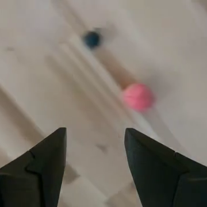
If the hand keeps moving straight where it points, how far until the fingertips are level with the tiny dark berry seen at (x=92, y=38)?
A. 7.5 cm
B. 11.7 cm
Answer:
A. 7.5 cm
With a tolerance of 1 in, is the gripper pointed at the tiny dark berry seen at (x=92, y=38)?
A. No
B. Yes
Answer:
A. No
